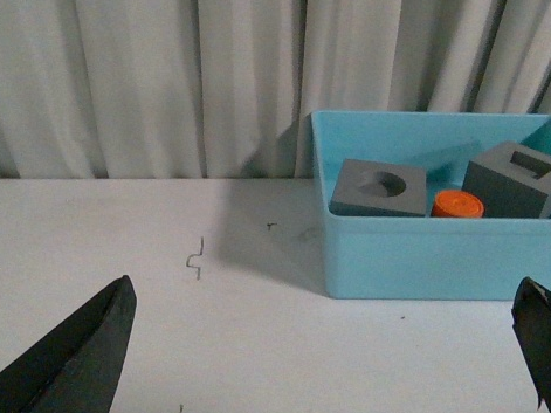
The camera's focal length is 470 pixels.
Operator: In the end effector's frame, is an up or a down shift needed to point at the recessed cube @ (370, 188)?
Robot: down
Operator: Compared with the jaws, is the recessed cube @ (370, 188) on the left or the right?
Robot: right
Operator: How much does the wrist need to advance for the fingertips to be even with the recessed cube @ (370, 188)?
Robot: 13.4 inches
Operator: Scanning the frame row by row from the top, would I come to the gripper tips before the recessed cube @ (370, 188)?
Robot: no
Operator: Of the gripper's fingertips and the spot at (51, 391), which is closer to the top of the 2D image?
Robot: the gripper's fingertips
